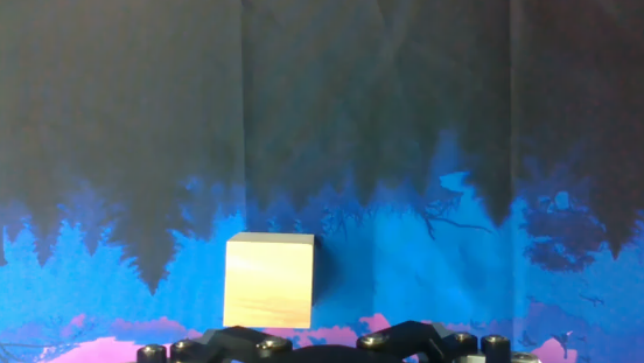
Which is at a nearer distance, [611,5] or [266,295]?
[266,295]

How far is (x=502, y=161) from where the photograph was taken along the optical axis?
0.41 metres

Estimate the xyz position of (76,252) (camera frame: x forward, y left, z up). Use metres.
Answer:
(0.406, 0.186, -0.054)

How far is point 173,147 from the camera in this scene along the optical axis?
406mm

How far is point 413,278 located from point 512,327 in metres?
0.09

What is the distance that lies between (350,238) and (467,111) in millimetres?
134

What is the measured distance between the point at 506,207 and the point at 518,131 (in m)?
0.06

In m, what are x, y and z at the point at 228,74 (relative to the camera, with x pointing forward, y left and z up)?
(0.407, 0.072, 0.082)

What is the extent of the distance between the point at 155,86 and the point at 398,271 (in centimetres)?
23.4

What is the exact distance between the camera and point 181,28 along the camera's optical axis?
407mm

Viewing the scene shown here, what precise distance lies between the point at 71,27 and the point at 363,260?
0.933 feet

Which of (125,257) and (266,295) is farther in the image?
(125,257)

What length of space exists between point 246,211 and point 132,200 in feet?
0.28

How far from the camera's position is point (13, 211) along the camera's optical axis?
40.5 cm

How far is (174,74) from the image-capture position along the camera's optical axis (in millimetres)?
406

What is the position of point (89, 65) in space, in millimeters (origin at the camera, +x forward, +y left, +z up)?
(406, 176, 88)

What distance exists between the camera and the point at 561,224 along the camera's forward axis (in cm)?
40.7

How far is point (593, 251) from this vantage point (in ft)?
1.34

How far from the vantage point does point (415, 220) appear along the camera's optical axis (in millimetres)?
406

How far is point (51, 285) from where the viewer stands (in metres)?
0.41
